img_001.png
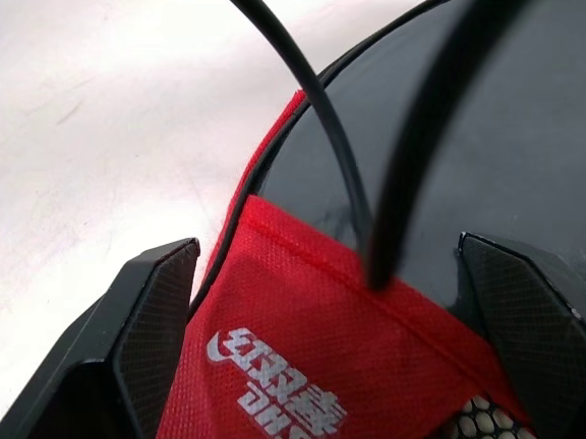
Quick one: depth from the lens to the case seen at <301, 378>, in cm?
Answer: I'd estimate 9 cm.
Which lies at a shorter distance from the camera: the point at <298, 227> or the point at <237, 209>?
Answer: Looks like the point at <298, 227>.
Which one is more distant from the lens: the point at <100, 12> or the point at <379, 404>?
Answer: Probably the point at <100, 12>.
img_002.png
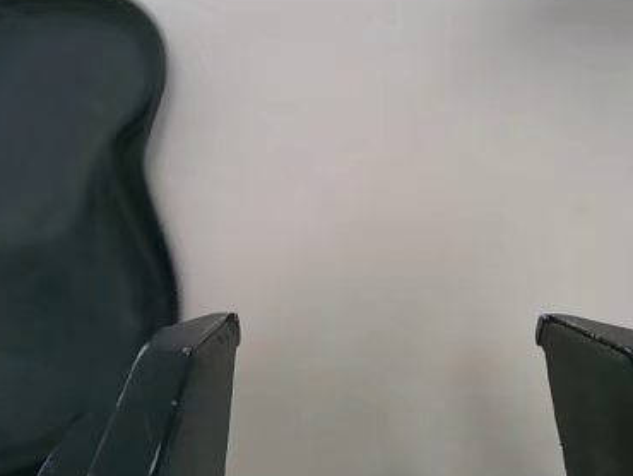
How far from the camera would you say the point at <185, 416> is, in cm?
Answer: Around 7 cm.
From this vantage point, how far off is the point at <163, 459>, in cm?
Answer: It's 6 cm away.
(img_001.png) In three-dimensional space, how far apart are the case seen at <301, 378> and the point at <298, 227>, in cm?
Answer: About 4 cm.
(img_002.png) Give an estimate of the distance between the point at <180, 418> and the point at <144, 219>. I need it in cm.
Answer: Approximately 15 cm.
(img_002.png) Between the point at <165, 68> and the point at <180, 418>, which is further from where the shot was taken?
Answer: Farther: the point at <165, 68>
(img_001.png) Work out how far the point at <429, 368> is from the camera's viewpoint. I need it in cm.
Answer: 9 cm from the camera.
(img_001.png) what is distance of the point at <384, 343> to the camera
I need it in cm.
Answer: Roughly 9 cm.
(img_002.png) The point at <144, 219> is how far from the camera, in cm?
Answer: The depth is 21 cm.
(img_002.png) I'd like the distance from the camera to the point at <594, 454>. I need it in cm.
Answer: About 8 cm from the camera.
